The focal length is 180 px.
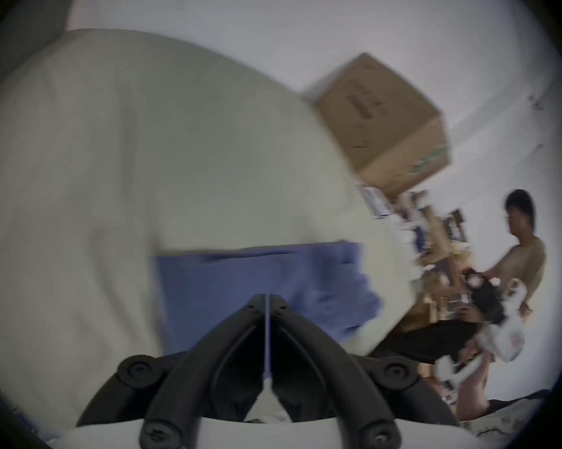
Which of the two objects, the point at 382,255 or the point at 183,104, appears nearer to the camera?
the point at 183,104

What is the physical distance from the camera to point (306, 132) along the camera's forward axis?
25.63 inches

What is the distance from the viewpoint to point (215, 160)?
0.308 metres

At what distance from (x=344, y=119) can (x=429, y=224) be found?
1.226 m

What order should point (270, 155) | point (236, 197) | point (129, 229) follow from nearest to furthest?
point (129, 229) < point (236, 197) < point (270, 155)

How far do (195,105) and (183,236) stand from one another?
1.066ft

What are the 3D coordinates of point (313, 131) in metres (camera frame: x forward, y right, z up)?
(0.705, 0.141, 0.388)

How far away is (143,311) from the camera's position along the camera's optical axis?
0.496ft

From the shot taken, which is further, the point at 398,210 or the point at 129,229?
the point at 398,210

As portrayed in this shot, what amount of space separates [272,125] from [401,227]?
26.56 inches

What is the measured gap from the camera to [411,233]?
2.477 ft

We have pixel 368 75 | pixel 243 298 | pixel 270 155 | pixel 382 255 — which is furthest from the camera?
pixel 368 75

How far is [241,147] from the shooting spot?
1.209ft

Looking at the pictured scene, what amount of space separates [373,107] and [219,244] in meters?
0.904

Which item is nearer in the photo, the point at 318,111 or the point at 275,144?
the point at 275,144

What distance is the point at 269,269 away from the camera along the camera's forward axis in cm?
27.7

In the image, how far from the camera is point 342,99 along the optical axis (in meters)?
0.838

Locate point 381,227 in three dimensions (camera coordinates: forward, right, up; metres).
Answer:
(0.703, 0.422, -0.017)

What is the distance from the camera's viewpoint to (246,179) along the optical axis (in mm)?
336

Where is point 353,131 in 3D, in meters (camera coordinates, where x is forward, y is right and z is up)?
(0.784, 0.360, 0.450)

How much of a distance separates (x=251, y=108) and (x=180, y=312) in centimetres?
54.9

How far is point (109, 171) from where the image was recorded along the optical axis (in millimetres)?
175

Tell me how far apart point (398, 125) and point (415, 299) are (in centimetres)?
78.8
